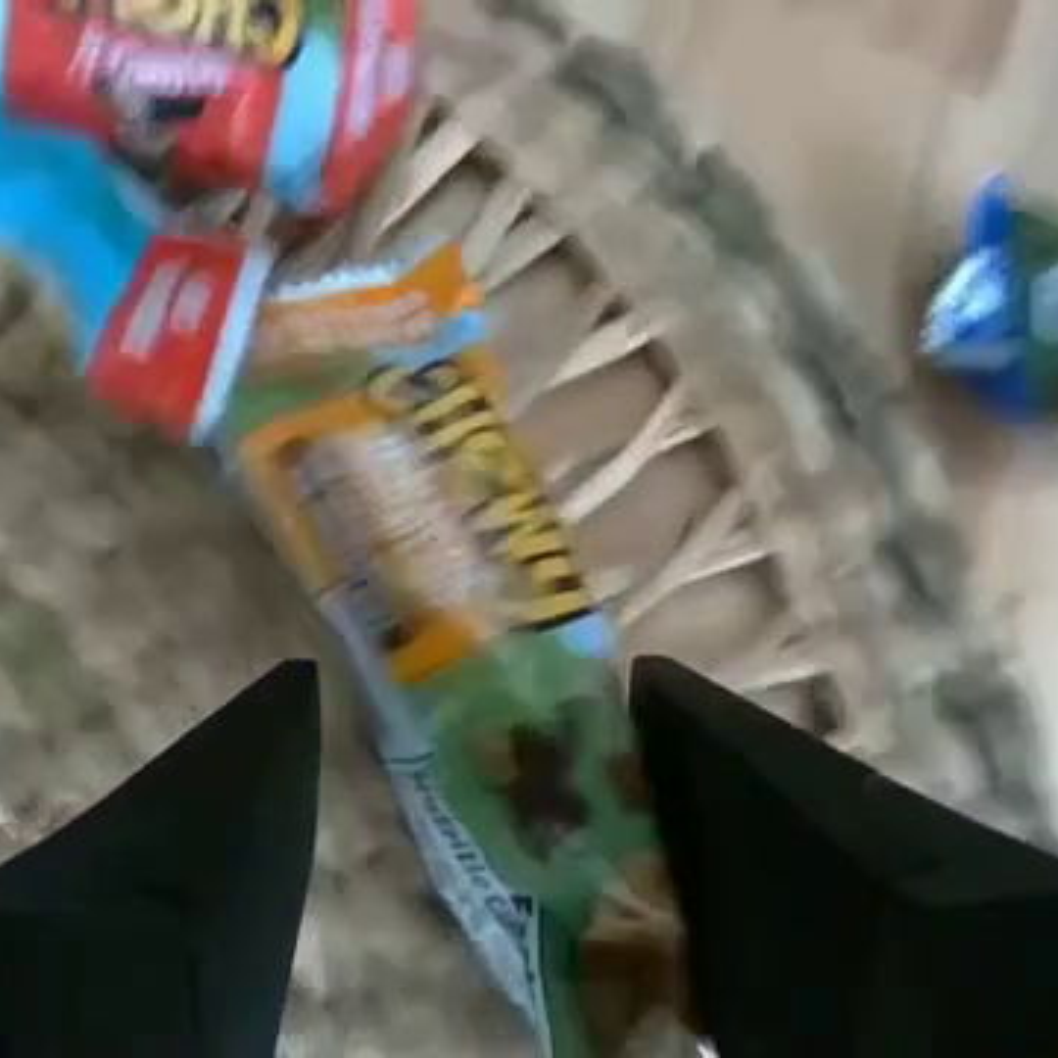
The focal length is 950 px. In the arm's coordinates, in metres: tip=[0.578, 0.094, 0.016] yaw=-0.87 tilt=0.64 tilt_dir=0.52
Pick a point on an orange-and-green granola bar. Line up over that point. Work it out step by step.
Orange-and-green granola bar: at (439, 589)
Going straight down, the gripper lands at: (481, 691)
Gap right in the picture ≈ -0.009 m
Gap up in the picture ≈ 0.009 m
Picture right, in the arm's axes = (cos(yaw), sin(yaw)) = (cos(-0.87), sin(-0.87)) = (0.645, -0.764)
Picture up, in the arm's axes = (-sin(yaw), cos(yaw)) = (0.764, 0.645)
Move = gap right × picture right + gap up × picture up = -0.009 × (0.645, -0.764) + 0.009 × (0.764, 0.645) = (0.001, 0.013) m
Target = tip + move = (0.578, 0.094) + (0.001, 0.013) = (0.579, 0.107) m
Distance to move = √(0.001² + 0.013²) = 0.013 m
Already lined up (within 0.02 m)? 0.013 < 0.02, so yes
